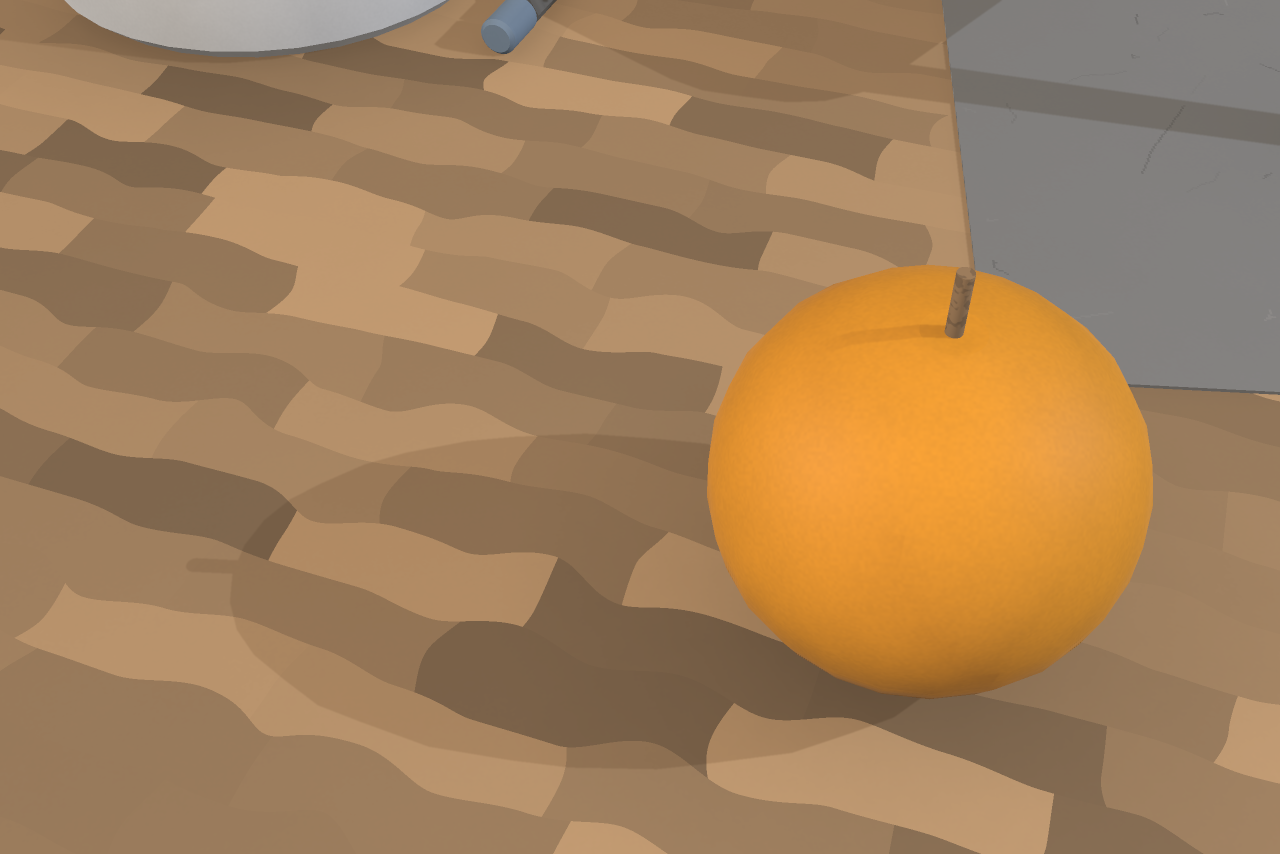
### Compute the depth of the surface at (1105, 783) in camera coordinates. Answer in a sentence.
I'd estimate 20.9 cm.

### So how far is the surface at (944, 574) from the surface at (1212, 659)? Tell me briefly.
6.8 cm

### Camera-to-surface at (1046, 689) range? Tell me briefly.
22.1 cm from the camera.

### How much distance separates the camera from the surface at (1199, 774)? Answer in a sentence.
Its depth is about 21.0 cm.

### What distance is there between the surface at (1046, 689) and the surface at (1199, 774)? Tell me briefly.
About 2.4 cm.

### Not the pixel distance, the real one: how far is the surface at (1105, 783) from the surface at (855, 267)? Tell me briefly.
Somewhere around 11.9 cm.

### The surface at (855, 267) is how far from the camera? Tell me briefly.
29.0 cm, roughly.

